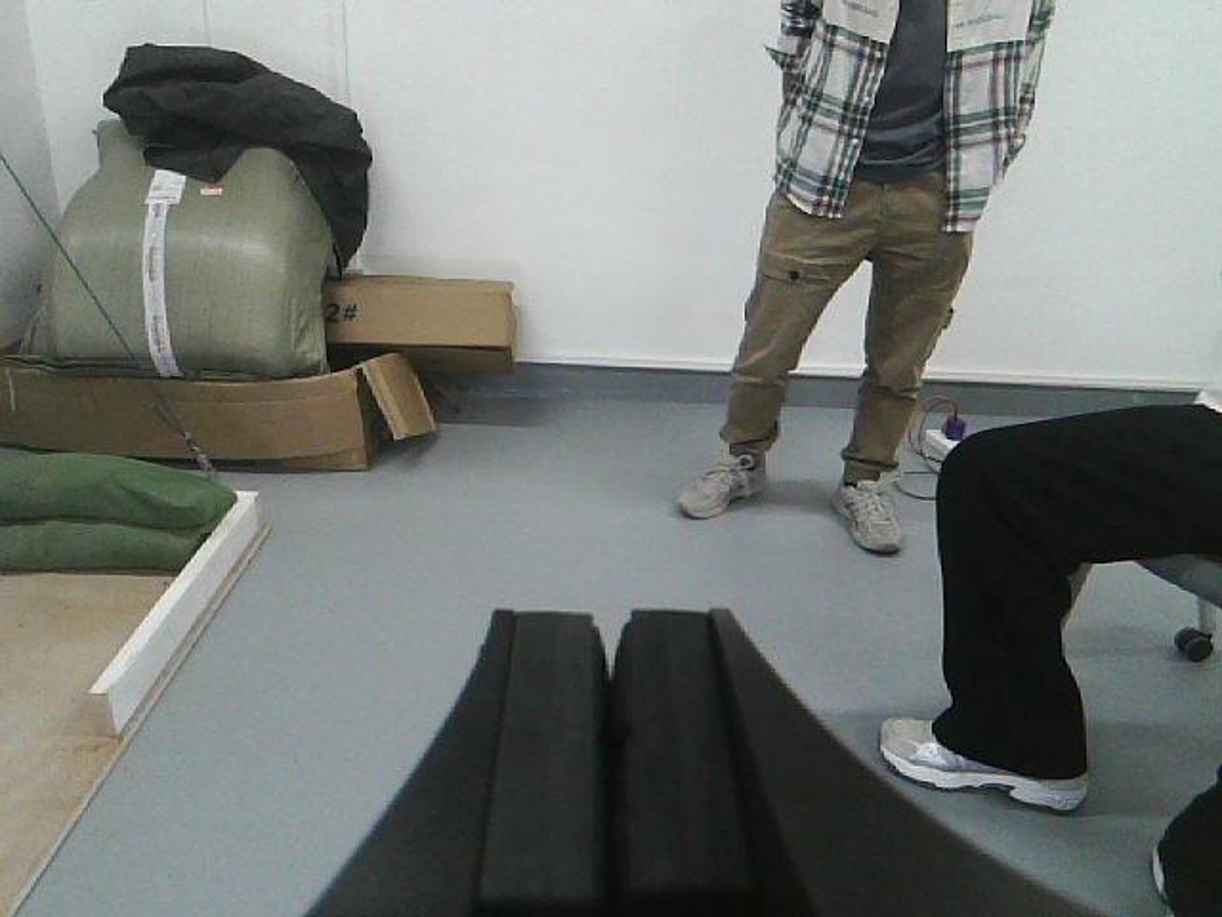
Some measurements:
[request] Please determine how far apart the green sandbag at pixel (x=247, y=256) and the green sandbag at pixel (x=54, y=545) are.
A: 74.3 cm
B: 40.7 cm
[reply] A
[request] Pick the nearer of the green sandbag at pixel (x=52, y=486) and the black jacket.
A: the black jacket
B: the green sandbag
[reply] B
